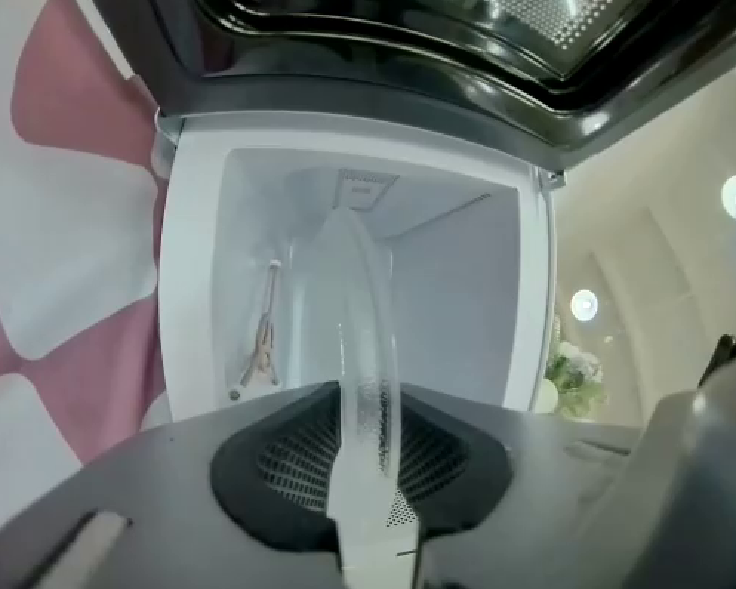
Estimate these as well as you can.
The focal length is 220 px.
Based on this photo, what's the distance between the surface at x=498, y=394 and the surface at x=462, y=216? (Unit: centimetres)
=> 14.3 centimetres.
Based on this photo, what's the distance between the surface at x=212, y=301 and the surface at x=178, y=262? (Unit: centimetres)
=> 2.6 centimetres.
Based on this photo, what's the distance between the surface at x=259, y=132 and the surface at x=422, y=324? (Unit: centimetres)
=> 24.8 centimetres.
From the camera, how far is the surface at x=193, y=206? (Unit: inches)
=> 3.5 inches.
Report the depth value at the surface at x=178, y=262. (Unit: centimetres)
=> 8.9 centimetres.
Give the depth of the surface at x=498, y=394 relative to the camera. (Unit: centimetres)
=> 13.7 centimetres.
